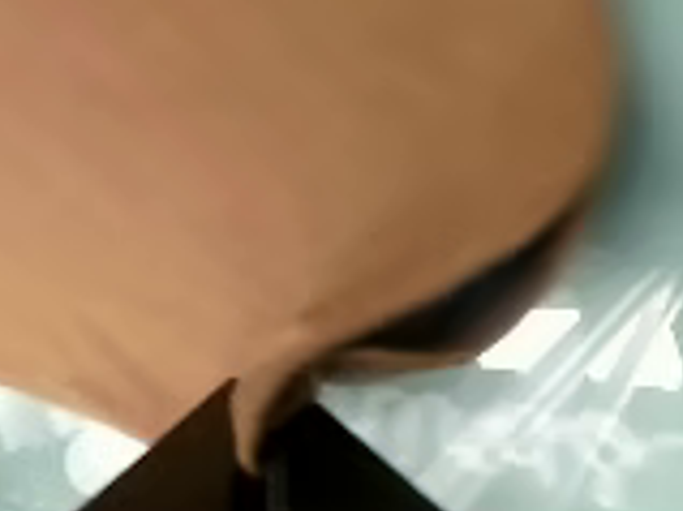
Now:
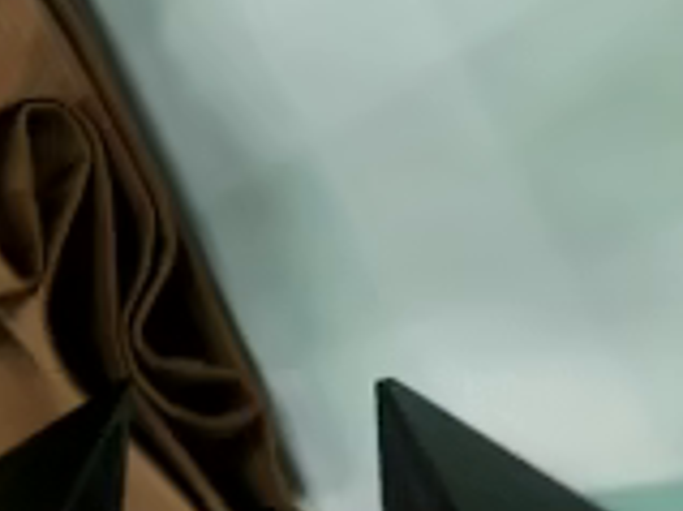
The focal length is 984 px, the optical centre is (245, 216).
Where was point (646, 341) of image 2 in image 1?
out of view
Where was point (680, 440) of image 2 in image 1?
out of view
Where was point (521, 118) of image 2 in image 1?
out of view
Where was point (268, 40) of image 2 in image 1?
out of view
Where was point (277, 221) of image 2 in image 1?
out of view
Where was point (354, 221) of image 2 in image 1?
out of view
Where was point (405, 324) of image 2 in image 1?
out of view
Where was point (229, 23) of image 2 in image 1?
out of view
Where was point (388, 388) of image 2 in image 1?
on the gripper
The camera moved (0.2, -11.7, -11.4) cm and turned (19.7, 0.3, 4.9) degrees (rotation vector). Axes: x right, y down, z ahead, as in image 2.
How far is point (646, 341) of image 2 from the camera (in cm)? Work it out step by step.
Same point in image 1: out of view, so can't triangulate
Estimated depth ≈ 16.9 cm
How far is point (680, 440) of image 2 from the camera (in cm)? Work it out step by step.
Same point in image 1: out of view, so can't triangulate
Estimated depth ≈ 17.2 cm
